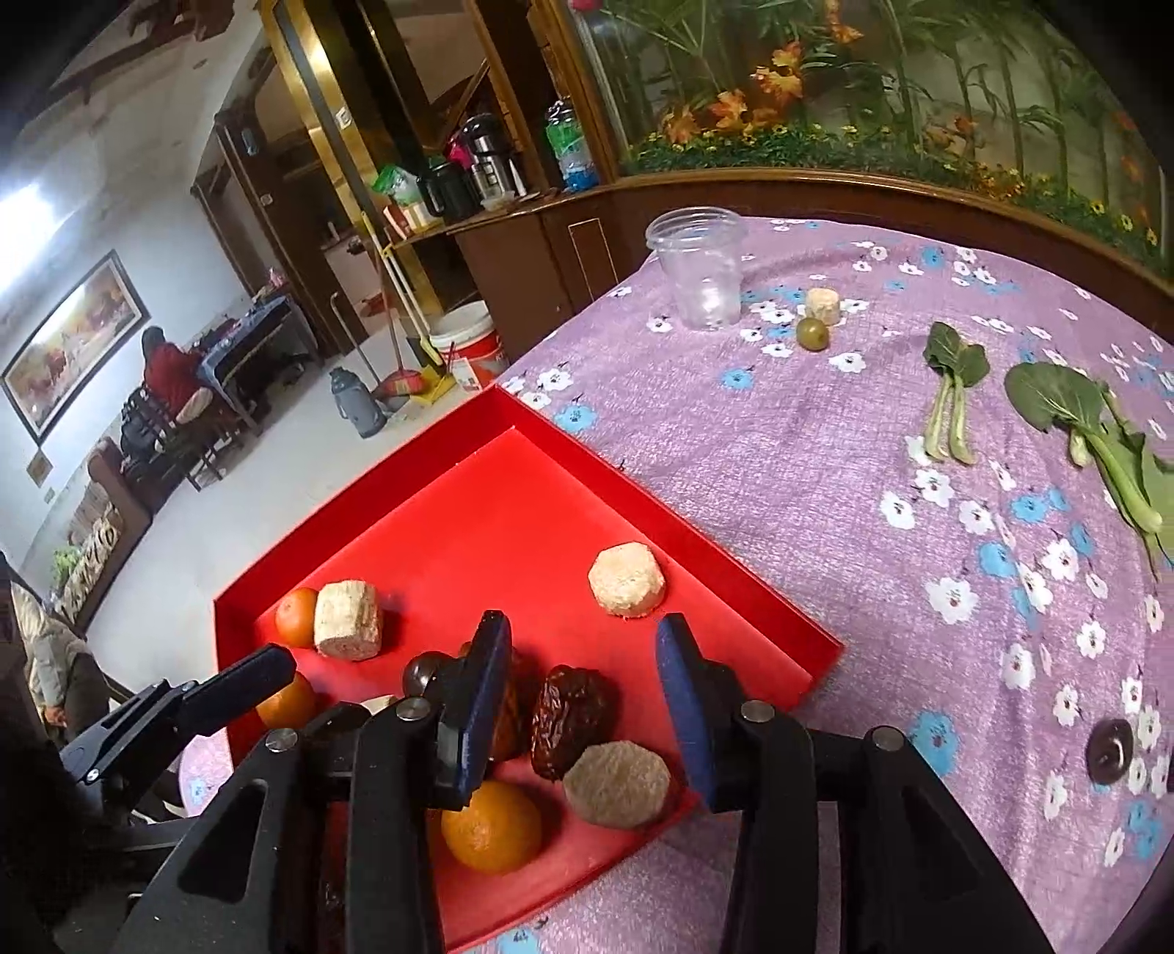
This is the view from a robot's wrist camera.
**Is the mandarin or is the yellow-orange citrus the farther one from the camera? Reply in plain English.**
That would be the mandarin.

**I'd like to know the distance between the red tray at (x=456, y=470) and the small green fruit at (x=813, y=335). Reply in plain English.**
Best guess: 0.259 m.

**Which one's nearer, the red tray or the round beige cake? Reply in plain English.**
The round beige cake, by the look of it.

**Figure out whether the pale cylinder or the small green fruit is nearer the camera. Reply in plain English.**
The pale cylinder is nearer the lens.

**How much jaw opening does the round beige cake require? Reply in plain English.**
Looks like 0.029 m.

